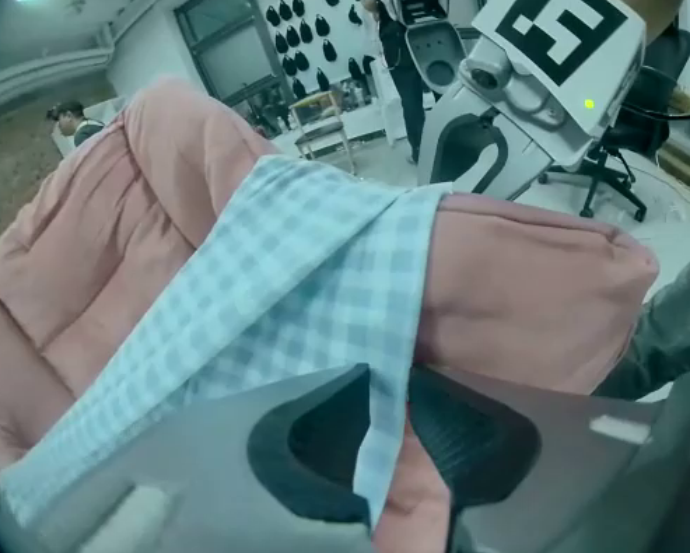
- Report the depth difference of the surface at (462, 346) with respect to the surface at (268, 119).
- About -2.096 metres.
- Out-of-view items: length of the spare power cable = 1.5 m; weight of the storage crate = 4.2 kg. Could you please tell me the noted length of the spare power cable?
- The spare power cable is noted as 1.5 m long.
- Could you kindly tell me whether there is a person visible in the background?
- Yes, there is a person in the background.
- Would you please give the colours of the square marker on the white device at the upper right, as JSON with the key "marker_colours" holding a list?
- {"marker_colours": ["black", "white"]}
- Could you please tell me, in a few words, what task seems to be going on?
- Handling or folding a cloth
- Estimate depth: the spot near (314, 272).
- About 0.124 metres.
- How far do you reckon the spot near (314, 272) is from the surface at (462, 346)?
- About 0.088 metres.
